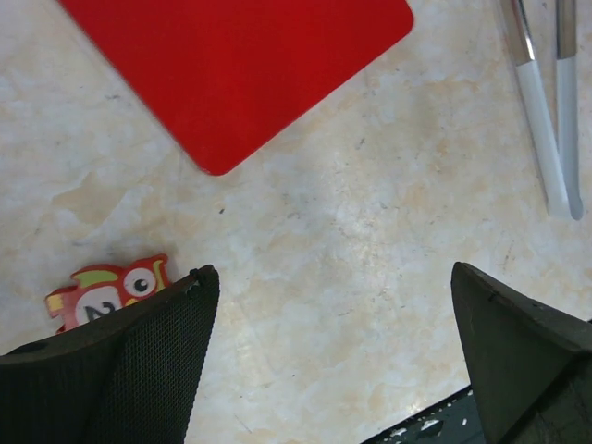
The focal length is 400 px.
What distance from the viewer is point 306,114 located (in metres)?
0.294

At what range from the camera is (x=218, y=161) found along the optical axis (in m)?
0.276

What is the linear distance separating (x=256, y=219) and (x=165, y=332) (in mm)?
188

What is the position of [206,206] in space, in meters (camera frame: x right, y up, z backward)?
(-0.060, 0.011, -0.282)

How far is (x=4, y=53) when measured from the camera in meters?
0.251

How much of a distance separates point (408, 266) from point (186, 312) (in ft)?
0.775

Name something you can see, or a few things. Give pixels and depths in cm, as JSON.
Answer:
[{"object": "small red owl-patterned packet", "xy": [108, 289], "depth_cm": 25.4}, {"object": "flat red lid", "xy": [232, 66], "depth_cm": 27.6}]

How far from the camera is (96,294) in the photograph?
0.252m

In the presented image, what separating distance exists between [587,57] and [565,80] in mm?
39

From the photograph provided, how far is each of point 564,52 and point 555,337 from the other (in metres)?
0.377

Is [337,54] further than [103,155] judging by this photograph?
Yes

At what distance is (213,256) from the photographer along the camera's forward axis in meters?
0.285

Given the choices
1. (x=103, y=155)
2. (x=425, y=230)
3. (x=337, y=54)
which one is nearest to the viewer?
(x=103, y=155)

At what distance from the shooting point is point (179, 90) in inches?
10.57

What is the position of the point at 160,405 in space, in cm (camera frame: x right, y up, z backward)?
(-3.3, -4.5, -10.2)

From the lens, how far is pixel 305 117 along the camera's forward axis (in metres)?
0.294

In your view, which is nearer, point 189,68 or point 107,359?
point 107,359

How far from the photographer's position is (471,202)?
331 mm
